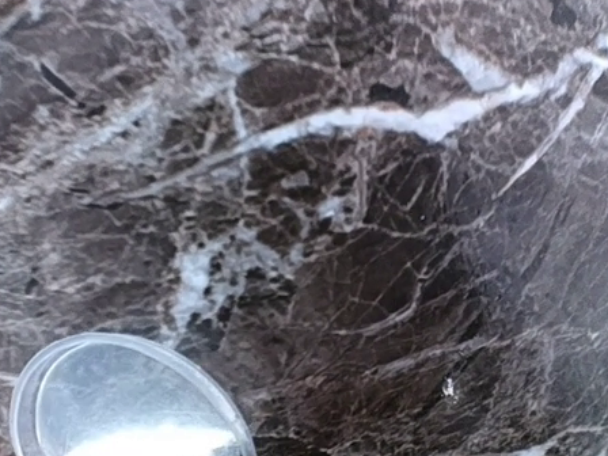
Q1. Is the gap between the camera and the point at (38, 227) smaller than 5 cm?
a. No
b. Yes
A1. a

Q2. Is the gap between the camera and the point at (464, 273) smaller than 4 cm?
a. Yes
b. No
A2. b

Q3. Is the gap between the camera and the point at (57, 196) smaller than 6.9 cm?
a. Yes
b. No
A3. b

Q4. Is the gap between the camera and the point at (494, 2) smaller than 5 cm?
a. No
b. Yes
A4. a

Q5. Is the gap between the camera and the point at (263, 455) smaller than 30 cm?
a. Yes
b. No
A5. a

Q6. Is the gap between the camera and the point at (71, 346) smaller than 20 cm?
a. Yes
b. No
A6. a

